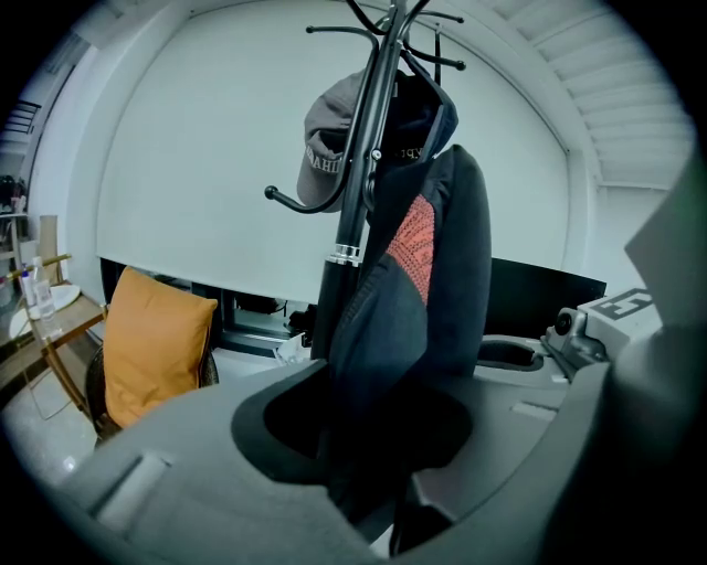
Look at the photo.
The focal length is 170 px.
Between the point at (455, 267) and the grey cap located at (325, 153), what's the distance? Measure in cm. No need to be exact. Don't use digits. Twenty-three centimetres.
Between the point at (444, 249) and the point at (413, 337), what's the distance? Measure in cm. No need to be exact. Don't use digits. Five centimetres.
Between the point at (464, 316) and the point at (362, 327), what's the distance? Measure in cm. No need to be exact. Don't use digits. Five centimetres.
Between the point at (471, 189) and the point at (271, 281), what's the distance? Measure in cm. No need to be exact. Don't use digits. Sixty centimetres.
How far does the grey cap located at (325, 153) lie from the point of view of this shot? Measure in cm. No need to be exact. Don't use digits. Twenty centimetres.
